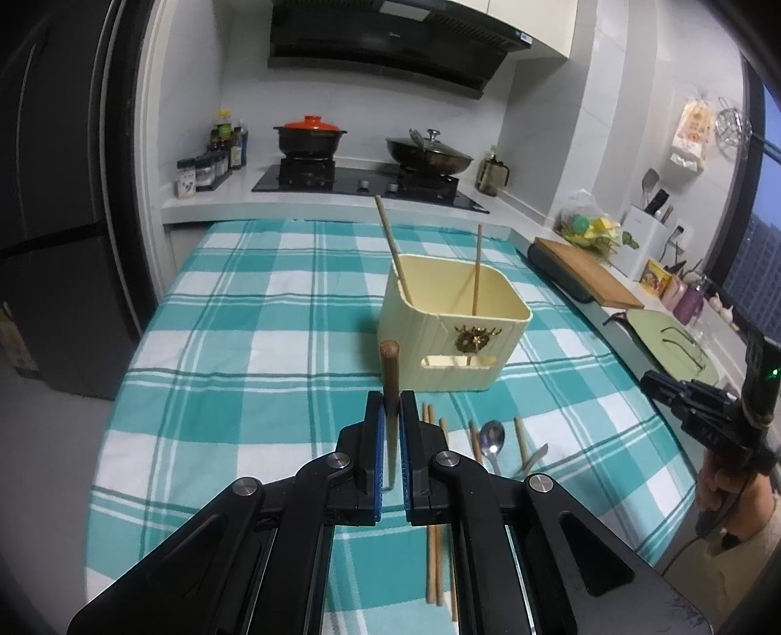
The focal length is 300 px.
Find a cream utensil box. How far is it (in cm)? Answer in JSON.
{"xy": [451, 349], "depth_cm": 32.4}
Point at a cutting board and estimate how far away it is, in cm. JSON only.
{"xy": [608, 292], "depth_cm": 57.6}
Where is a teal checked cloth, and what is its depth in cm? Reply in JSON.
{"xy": [256, 360], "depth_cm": 35.7}
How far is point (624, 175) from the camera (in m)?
0.75
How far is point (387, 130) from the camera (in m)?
1.10
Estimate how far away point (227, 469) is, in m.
0.24
